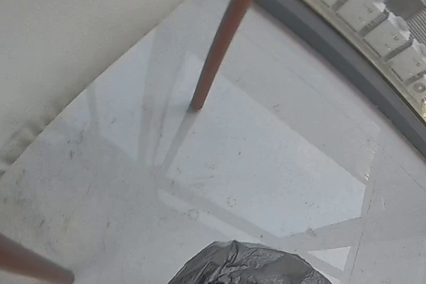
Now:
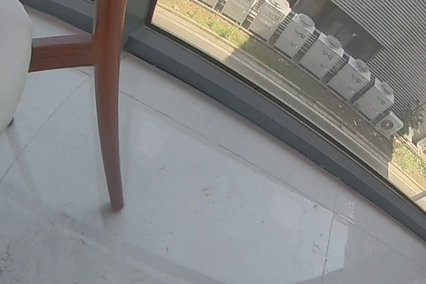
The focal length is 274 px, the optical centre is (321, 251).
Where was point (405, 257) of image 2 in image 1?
out of view
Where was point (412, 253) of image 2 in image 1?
out of view
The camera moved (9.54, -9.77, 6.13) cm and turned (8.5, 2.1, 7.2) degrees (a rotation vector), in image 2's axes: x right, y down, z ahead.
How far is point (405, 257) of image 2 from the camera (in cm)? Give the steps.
Match in image 1: out of view, so can't triangulate
Depth by eye ~ 104.2 cm
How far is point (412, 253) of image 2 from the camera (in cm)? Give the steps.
Match in image 1: out of view, so can't triangulate
Depth by eye ~ 108.6 cm
